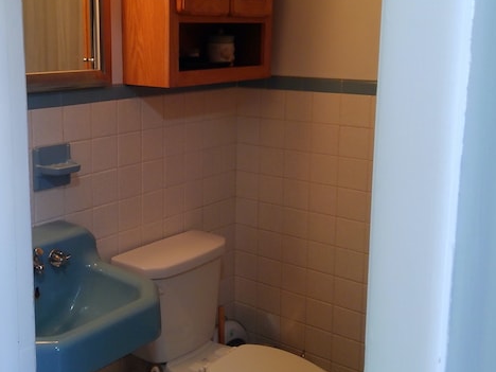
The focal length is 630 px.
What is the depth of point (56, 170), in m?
1.77
